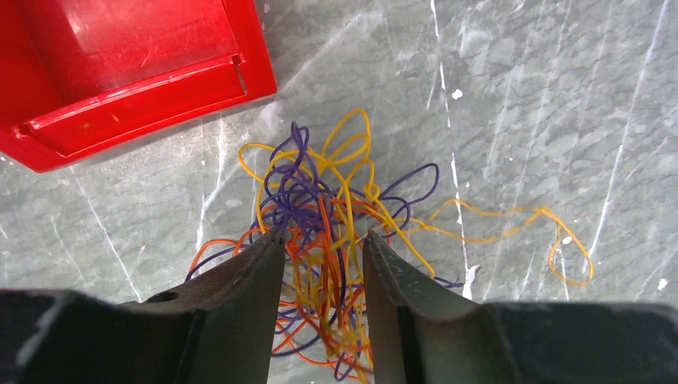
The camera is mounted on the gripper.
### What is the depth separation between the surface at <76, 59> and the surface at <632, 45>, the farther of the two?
6.3 centimetres.

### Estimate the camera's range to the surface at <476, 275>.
24.9 centimetres.

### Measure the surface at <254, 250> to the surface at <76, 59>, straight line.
15.7 centimetres.

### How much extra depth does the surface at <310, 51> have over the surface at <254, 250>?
9.0 centimetres.

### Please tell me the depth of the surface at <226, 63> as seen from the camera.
15.4 centimetres.

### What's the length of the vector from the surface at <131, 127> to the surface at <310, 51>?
10.5 centimetres.

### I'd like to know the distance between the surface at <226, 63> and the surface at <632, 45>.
27.8 centimetres.

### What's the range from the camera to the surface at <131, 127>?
16.1 centimetres.

